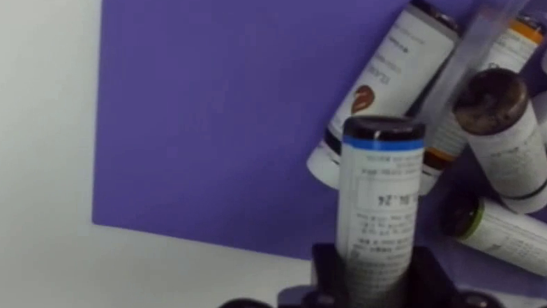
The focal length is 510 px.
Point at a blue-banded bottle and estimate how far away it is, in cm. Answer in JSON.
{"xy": [380, 208], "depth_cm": 14.8}
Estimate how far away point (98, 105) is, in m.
0.218
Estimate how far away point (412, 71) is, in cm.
19.0
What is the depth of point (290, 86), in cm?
21.6
